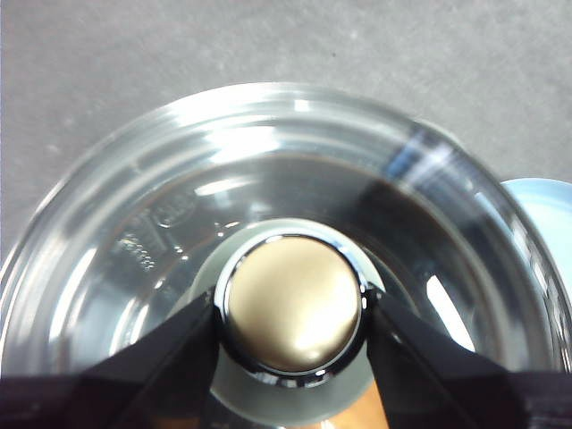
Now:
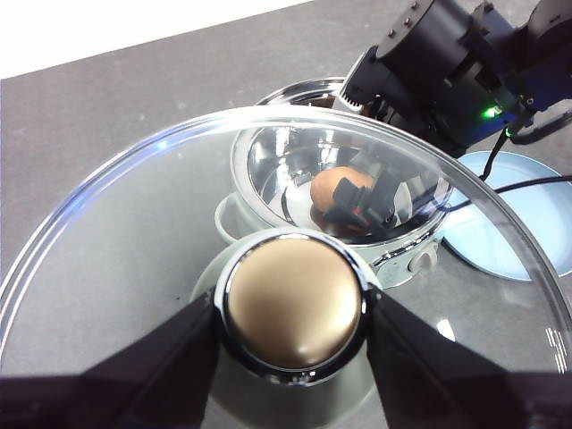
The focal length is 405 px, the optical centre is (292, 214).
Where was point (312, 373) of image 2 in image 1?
moved
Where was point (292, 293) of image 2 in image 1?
moved
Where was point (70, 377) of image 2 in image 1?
on the gripper
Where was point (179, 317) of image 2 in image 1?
on the gripper
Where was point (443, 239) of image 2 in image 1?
hidden
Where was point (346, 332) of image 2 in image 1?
moved
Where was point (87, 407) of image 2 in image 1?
on the gripper
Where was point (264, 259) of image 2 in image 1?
moved
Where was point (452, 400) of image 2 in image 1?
on the gripper
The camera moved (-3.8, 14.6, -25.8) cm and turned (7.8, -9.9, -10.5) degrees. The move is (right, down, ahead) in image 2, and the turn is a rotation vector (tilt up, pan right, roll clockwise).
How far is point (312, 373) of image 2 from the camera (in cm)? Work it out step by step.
Match in image 1: it moved, so can't triangulate
Depth by eye ~ 10.2 cm
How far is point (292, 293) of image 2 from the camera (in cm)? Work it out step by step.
Match in image 1: it moved, so can't triangulate
Depth by eye ~ 10.7 cm
